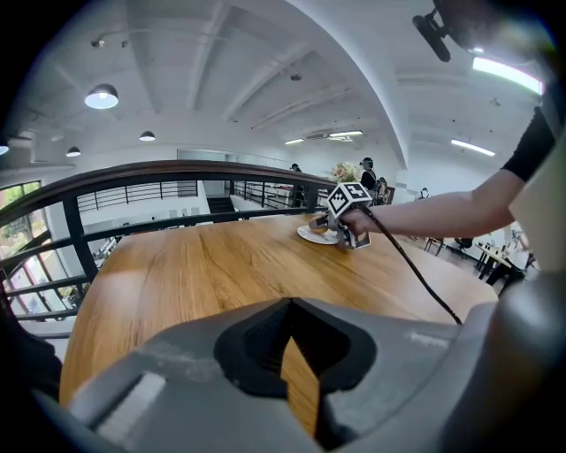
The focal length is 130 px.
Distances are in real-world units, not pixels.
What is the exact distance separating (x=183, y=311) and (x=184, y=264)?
0.391 ft

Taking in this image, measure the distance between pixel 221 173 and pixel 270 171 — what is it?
0.24 m

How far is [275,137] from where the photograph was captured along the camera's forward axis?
5.56m

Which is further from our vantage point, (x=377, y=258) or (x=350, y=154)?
(x=350, y=154)

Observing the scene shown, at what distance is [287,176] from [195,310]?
2.309 feet

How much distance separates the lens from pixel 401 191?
138.14 inches

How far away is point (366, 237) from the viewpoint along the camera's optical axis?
0.34 metres

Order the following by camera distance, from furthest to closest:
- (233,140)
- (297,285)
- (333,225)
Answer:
(233,140) > (333,225) > (297,285)

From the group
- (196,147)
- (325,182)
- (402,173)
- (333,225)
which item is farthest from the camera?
(196,147)

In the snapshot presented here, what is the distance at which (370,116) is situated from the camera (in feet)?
9.07

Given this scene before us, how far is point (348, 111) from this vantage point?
9.548 ft

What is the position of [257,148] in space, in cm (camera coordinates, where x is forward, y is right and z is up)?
(541.6, -129.3, 364.8)

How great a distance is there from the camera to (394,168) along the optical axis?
3.51 m

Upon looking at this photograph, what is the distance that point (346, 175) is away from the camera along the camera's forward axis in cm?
60.1

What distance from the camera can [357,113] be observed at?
9.455ft

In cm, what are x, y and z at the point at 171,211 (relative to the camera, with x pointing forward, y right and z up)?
(390.8, -414.9, 64.5)

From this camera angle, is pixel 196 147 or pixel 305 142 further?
pixel 305 142

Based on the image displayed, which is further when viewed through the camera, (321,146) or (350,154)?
(321,146)

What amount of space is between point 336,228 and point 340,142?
5.76 metres

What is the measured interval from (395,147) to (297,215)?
318.3 centimetres

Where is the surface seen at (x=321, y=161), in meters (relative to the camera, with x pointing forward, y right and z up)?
(5.202, 1.481, 2.860)

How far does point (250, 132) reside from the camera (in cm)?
512.1

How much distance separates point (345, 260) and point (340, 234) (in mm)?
72
